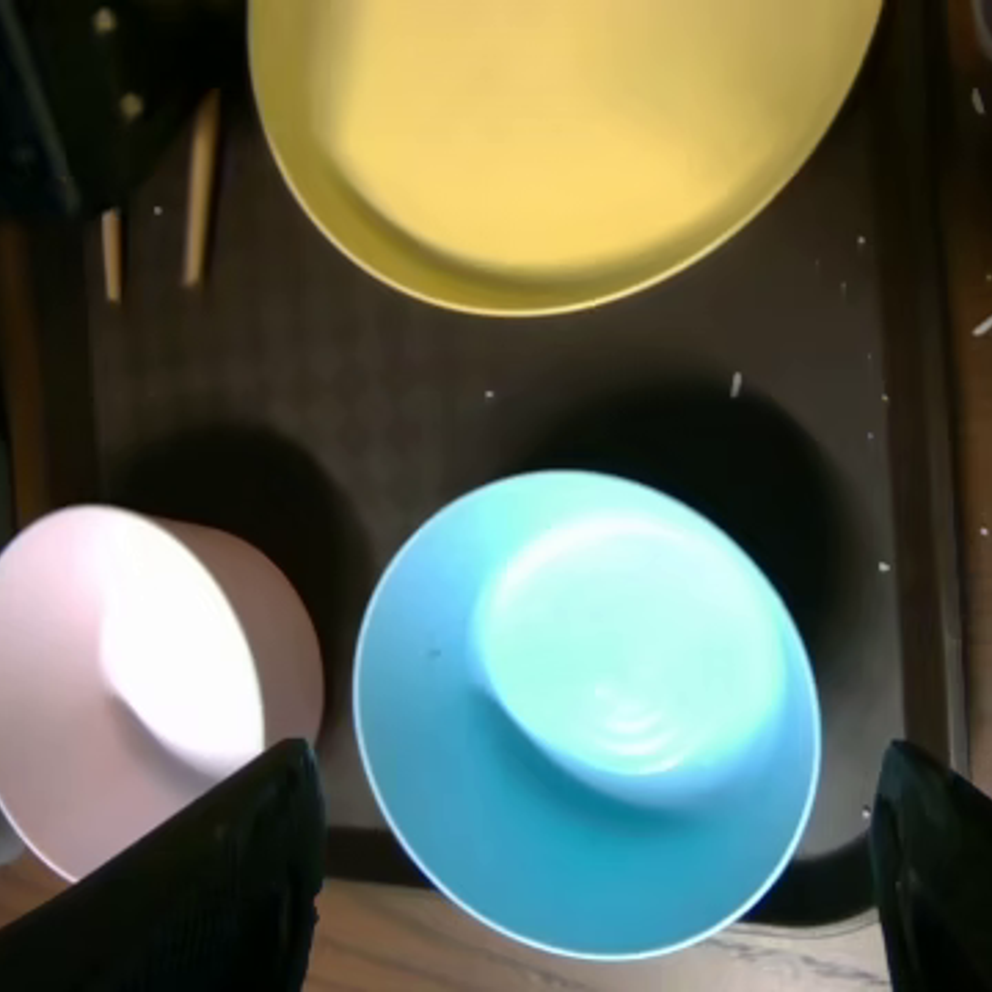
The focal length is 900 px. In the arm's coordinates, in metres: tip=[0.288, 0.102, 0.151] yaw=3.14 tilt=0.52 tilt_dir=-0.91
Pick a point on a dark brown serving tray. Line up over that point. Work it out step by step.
Dark brown serving tray: at (285, 409)
Going straight down, the gripper lands at: (768, 620)
Error right in the image ~ -0.161 m
Error up in the image ~ 0.056 m
Image right, in the arm's axes = (cos(yaw), sin(yaw)) = (cos(3.14), sin(3.14)) = (-1.000, 0.002)
Image up, in the arm's axes = (-sin(yaw), cos(yaw)) = (-0.002, -1.000)
Move = error right * image right + error up * image up = -0.161 * (-1.000, 0.002) + 0.056 * (-0.002, -1.000) = (0.161, -0.056) m
Target = tip + move = (0.288, 0.102) + (0.161, -0.056) = (0.449, 0.046) m
Distance to move = sqrt(0.161**2 + (-0.056)**2) = 0.170 m
Lined up already (within 0.02 m)? 0.170 >= 0.02, so no
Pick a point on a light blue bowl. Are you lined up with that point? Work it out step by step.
Light blue bowl: at (591, 720)
Going straight down, the gripper lands at: (768, 620)
Error right in the image ~ -0.054 m
Error up in the image ~ -0.037 m
Image right, in the arm's axes = (cos(yaw), sin(yaw)) = (cos(3.14), sin(3.14)) = (-1.000, 0.002)
Image up, in the arm's axes = (-sin(yaw), cos(yaw)) = (-0.002, -1.000)
Move = error right * image right + error up * image up = -0.054 * (-1.000, 0.002) + (-0.037) * (-0.002, -1.000) = (0.054, 0.037) m
Target = tip + move = (0.288, 0.102) + (0.054, 0.037) = (0.342, 0.139) m
Distance to move = sqrt(0.054**2 + 0.037**2) = 0.065 m
Lined up (within 0.02 m)? 0.065 >= 0.02, so no
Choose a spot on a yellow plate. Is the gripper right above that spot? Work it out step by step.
Yellow plate: at (530, 147)
Going straight down, the gripper lands at: (768, 620)
Error right in the image ~ -0.072 m
Error up in the image ~ 0.131 m
Image right, in the arm's axes = (cos(yaw), sin(yaw)) = (cos(3.14), sin(3.14)) = (-1.000, 0.002)
Image up, in the arm's axes = (-sin(yaw), cos(yaw)) = (-0.002, -1.000)
Move = error right * image right + error up * image up = -0.072 * (-1.000, 0.002) + 0.131 * (-0.002, -1.000) = (0.072, -0.131) m
Target = tip + move = (0.288, 0.102) + (0.072, -0.131) = (0.360, -0.029) m
Distance to move = sqrt(0.072**2 + (-0.131)**2) = 0.149 m
Lined up (within 0.02 m)? 0.149 >= 0.02, so no
